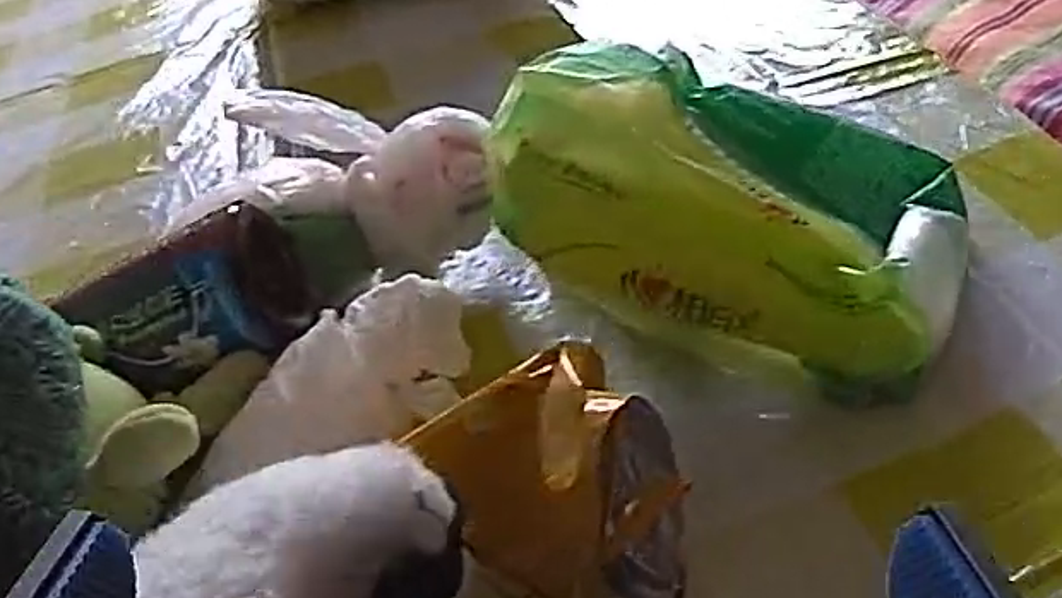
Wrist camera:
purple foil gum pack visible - False.
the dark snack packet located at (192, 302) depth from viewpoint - 27.6 centimeters.
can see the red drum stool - False.
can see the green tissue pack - True.
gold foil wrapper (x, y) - (571, 499)
